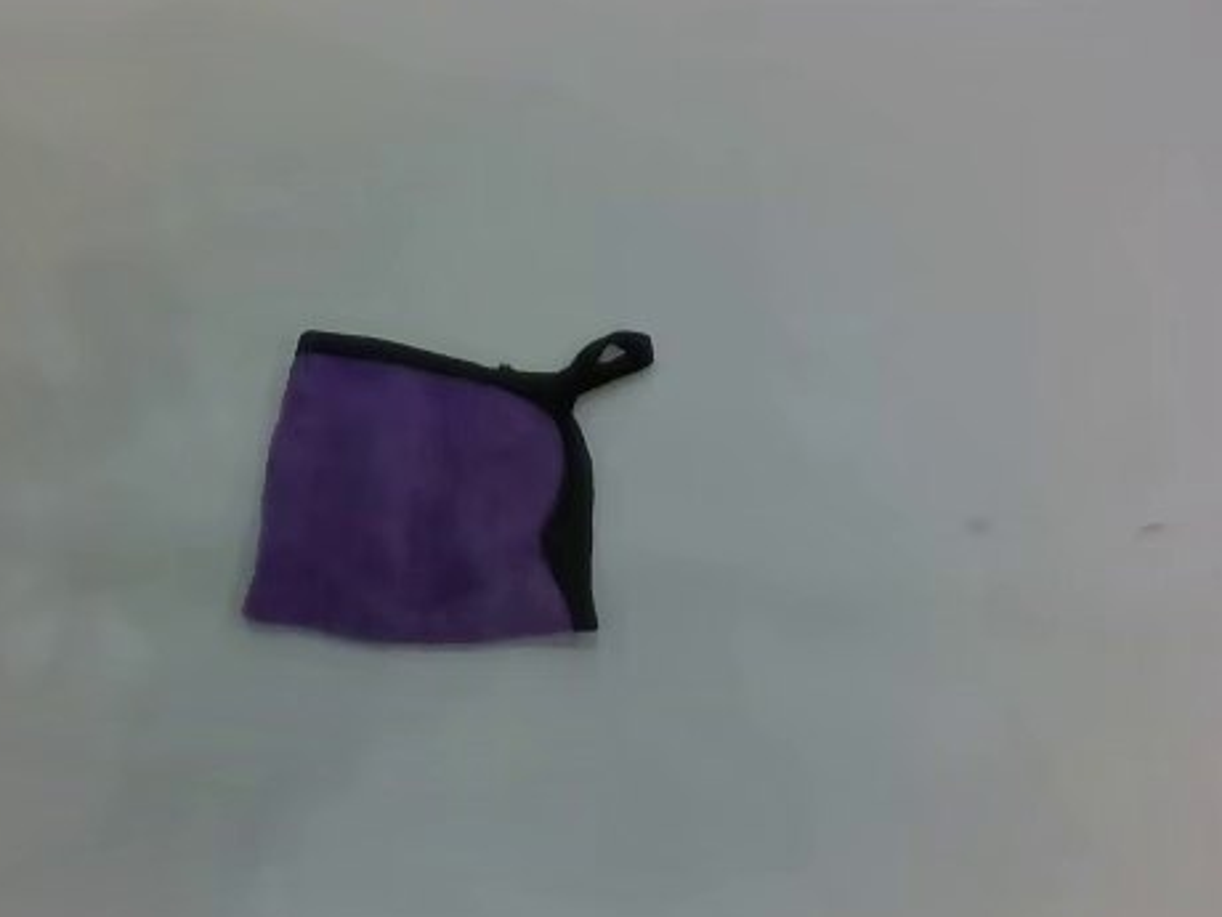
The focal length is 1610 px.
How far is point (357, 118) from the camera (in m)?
0.662
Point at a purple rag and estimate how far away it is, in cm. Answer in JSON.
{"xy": [429, 477], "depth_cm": 56.9}
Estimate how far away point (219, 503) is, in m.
0.569
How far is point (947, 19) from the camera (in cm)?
68.9
